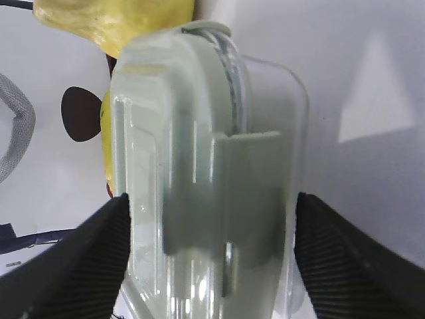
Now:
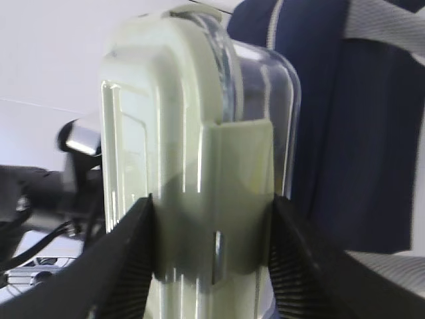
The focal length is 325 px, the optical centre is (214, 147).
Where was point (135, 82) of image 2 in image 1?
moved
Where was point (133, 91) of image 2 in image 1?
moved
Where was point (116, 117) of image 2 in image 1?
moved
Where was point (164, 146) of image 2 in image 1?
moved
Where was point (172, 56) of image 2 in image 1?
moved
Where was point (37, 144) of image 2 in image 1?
out of view
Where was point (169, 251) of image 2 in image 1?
moved
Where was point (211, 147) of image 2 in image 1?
moved
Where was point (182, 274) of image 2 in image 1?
moved
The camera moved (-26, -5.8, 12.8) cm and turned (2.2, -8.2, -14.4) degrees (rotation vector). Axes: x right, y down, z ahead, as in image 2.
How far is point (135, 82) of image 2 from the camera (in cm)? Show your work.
Match in image 1: it moved, so can't triangulate
Depth: about 11.0 cm
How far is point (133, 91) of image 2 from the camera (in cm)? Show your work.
Match in image 1: it moved, so can't triangulate
Depth: about 11.6 cm
